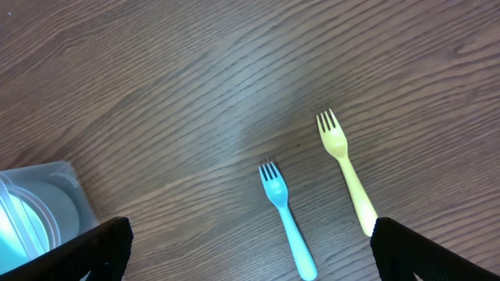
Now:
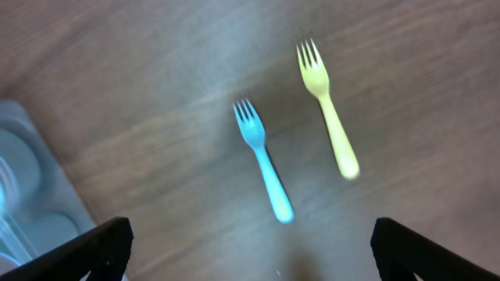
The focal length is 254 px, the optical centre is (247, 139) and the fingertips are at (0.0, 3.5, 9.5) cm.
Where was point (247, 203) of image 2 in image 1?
[271, 260]
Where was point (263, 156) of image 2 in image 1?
[287, 214]
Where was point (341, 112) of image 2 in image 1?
[360, 172]
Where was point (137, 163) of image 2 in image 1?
[168, 217]
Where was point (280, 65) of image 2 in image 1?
[301, 130]
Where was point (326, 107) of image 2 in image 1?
[345, 168]
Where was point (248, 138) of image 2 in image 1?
[272, 197]
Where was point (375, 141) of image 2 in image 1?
[396, 199]
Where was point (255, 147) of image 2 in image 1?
[279, 205]
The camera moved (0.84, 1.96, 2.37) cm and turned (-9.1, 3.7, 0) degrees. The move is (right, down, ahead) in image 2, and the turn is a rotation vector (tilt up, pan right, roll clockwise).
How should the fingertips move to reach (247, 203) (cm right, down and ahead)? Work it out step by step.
Match in image 1: (271, 260)
Lens distortion: small
With the camera's turn undone = (271, 260) rotated by (9.1, -3.7, 0) degrees = (254, 213)
Shift in y = 213 − 203 = 10 px
Pixels from centre = 213 − 139 = 74 px
Depth = (focal length × move down − pixels from centre × move ahead) ÷ shift = (254 × 1.96 − 74 × 2.37) ÷ 10 = (497.84 − 175.38) ÷ 10 = 322.46 ÷ 10 = 32.2 cm
Right of the camera = (x − centre x) × depth ÷ focal length = (247 − 247) × 32.2 ÷ 254 = 0.0 cm
Down from the camera = (y − centre y) × depth ÷ focal length = (203 − 139) × 32.2 ÷ 254 = 8.1 cm
Offset = (right, down, depth) − fingertips = (0.0, 8.1, 32.2) − (0.0, 3.5, 9.5) = (0.0, 4.6, 22.7) cm
Is that point where the fingertips would close? no
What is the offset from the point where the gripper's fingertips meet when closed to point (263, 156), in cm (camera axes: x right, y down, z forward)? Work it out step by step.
Match in image 1: (287, 214)
Lens distortion: small
With the camera's turn undone = (287, 214) rotated by (9.1, -3.7, 0) degrees = (269, 171)
Shift in y = 171 − 156 = 15 px
Pixels from centre = 171 − 139 = 32 px
Depth = (focal length × move down − pixels from centre × move ahead) ÷ shift = (254 × 1.96 − 32 × 2.37) ÷ 15 = (497.84 − 75.84) ÷ 15 = 422 ÷ 15 = 28.1 cm
Right of the camera = (x − centre x) × depth ÷ focal length = (263 − 247) × 28.1 ÷ 254 = 1.8 cm
Down from the camera = (y − centre y) × depth ÷ focal length = (156 − 139) × 28.1 ÷ 254 = 1.9 cm
Offset = (right, down, depth) − fingertips = (1.8, 1.9, 28.1) − (0.0, 3.5, 9.5) = (1.8, -1.6, 18.6) cm
Is that point where the fingertips would close? no
